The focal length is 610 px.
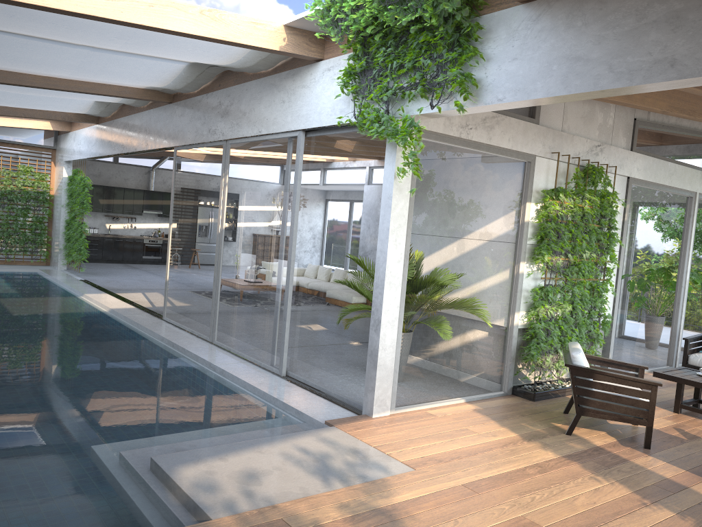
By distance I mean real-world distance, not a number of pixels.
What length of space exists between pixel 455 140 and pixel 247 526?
3.93m

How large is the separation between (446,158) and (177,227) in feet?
16.5

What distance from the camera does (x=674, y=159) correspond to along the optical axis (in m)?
8.60

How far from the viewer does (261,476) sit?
4082 millimetres

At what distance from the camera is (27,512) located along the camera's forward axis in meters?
3.51

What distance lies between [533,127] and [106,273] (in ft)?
40.3

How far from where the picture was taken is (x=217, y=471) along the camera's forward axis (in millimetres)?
4109

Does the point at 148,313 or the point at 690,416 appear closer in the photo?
the point at 690,416

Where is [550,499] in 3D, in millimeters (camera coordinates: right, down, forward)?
(1346, 1591, 4094)

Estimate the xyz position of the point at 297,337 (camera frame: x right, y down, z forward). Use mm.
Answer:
(-587, 822, 6721)

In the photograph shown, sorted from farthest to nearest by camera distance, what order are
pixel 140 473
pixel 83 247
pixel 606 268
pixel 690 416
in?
pixel 83 247 → pixel 606 268 → pixel 690 416 → pixel 140 473

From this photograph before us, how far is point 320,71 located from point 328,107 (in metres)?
0.44

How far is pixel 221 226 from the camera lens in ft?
26.6

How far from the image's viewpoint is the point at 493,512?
383cm

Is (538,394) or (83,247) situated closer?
(538,394)

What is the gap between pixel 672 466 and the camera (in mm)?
4926

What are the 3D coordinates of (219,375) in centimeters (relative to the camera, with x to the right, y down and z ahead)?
(-149, 126, 689)

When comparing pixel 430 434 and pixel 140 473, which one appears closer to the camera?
pixel 140 473

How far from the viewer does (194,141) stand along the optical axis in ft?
29.1

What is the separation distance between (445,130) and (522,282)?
6.66 feet

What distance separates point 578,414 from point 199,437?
3.32 m

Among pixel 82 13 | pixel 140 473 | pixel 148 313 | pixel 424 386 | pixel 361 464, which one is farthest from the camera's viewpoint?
pixel 148 313

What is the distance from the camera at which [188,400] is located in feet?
19.2
